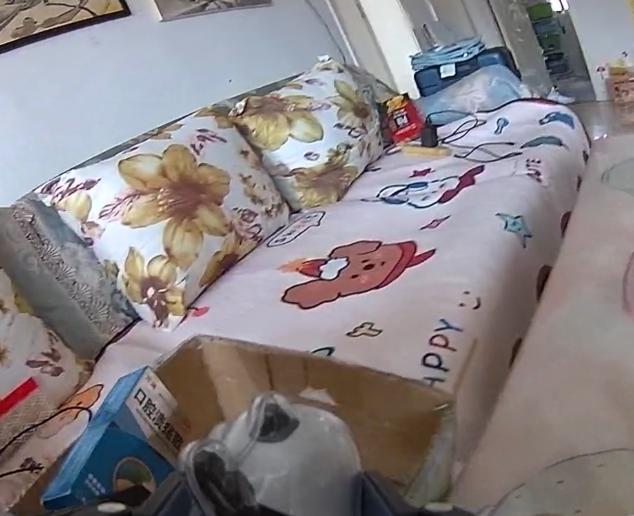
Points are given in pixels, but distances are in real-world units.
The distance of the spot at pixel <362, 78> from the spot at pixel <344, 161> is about 0.56 meters.
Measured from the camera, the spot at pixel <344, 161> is 1.41 meters away.
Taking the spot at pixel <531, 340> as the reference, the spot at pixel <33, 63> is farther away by 0.70 meters.
